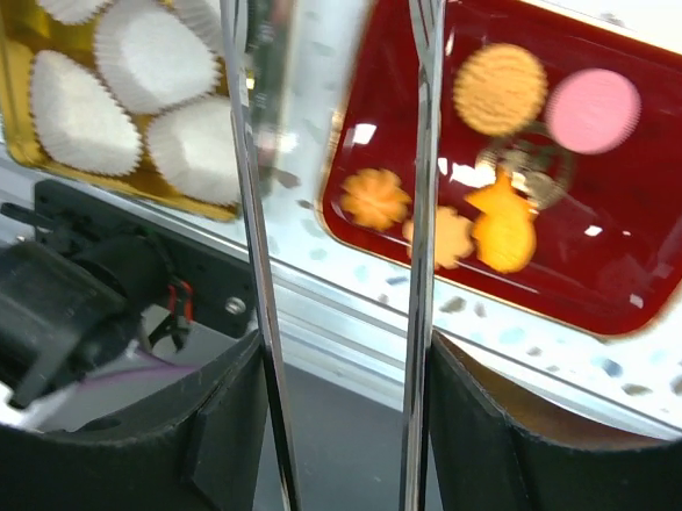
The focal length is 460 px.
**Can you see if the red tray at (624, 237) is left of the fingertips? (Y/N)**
N.

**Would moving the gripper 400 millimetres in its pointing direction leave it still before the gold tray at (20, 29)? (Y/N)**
N.

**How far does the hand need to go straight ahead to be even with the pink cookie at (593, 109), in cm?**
Roughly 15.6 centimetres.

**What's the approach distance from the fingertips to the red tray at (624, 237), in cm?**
Roughly 12.7 centimetres.

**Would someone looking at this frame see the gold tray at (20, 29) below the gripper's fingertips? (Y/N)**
N.

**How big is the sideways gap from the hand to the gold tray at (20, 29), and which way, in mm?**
Left: 204 millimetres.

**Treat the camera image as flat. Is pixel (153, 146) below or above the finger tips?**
Above.

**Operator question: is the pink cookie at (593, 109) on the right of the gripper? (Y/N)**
Y.

